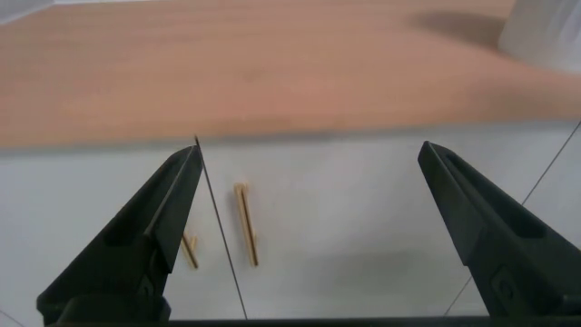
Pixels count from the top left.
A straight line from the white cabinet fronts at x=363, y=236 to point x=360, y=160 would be 14.7 cm long.
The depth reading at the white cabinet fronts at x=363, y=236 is 40.9 cm.
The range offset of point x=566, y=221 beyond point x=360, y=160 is 13.4 cm.
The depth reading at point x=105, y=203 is 32.4 cm.
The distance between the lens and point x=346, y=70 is 32.3 cm.
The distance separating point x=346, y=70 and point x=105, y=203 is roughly 30.4 cm.
